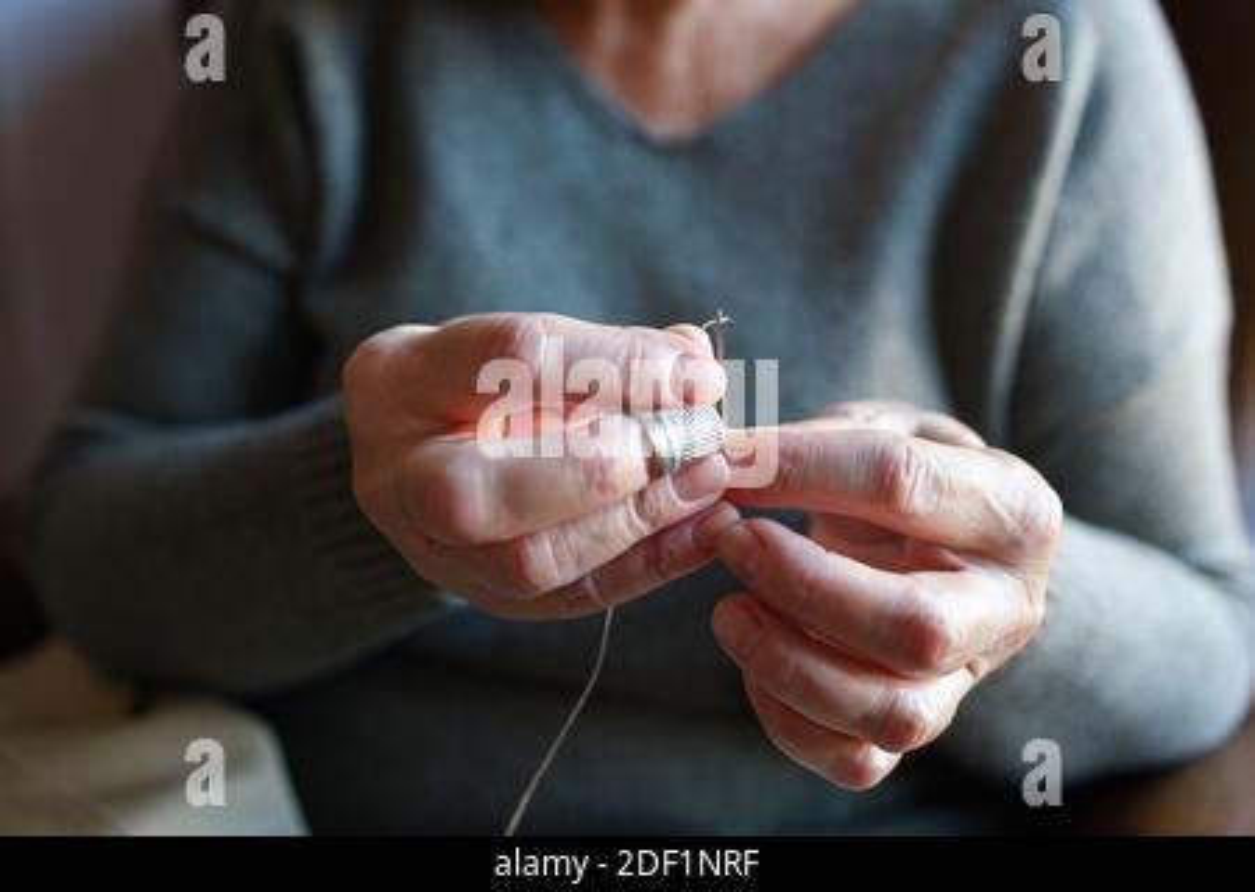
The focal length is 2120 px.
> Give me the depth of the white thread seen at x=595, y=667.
56.6 cm
